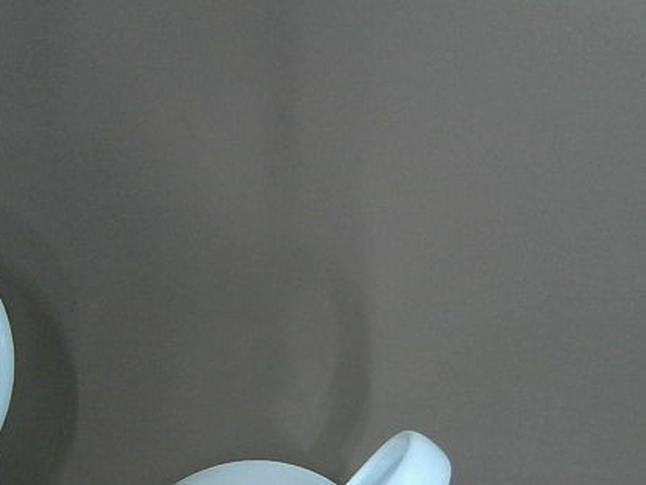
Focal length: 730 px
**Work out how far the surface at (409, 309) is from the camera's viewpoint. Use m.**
0.251

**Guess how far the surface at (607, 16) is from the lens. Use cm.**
25.4

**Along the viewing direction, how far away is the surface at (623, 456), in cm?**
24.5

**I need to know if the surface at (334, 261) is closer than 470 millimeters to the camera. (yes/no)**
Yes

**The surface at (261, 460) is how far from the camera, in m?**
0.249

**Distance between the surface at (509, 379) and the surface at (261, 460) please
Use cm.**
9.0

